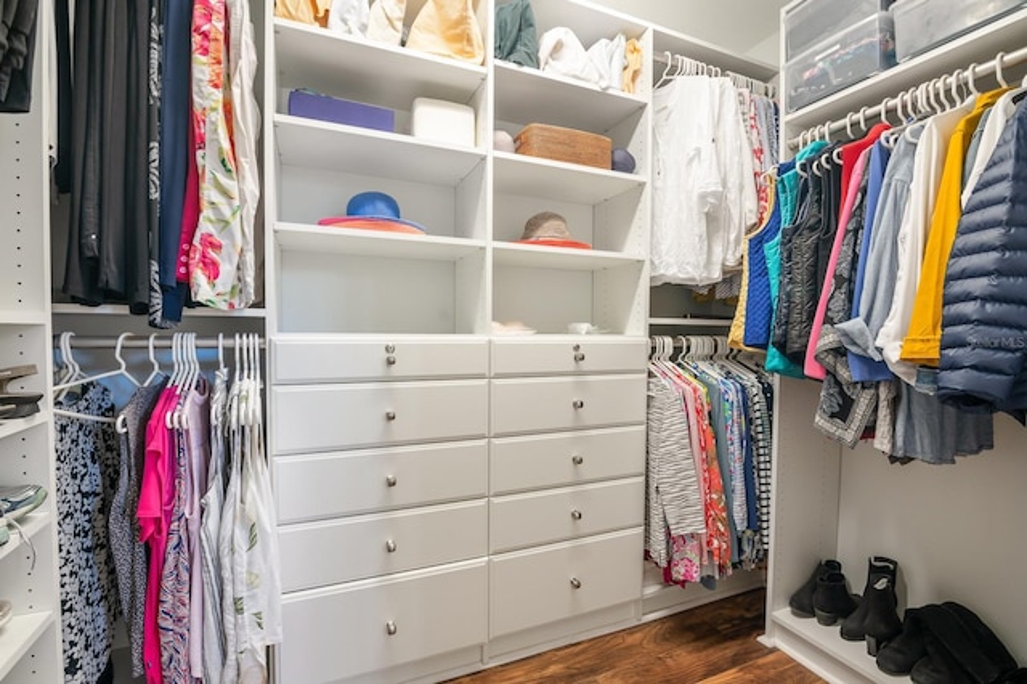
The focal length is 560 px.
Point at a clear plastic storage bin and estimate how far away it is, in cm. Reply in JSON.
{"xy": [841, 61], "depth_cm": 170.7}
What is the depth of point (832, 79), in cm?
174.0
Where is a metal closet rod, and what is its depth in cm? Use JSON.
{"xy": [145, 342], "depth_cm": 146.2}
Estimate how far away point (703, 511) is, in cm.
190.1
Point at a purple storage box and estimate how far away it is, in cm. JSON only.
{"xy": [340, 111], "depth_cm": 168.4}
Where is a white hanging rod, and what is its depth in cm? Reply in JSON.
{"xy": [909, 97], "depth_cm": 154.6}
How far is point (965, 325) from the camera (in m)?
1.188
